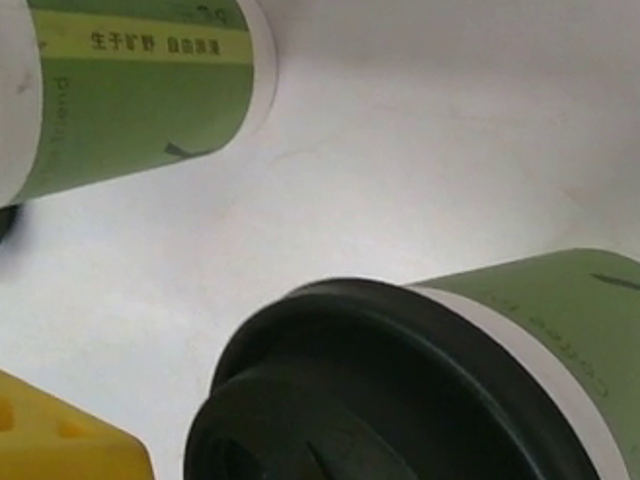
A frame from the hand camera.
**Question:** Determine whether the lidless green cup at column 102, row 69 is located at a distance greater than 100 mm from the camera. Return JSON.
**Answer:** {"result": true}

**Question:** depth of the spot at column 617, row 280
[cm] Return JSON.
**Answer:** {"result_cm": 17.1}

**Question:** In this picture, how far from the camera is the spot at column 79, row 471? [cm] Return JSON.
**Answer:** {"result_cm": 14.2}

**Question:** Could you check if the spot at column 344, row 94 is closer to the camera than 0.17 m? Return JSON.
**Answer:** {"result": false}

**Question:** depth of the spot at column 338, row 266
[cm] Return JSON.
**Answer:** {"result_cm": 27.4}

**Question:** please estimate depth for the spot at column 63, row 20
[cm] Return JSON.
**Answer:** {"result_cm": 20.7}

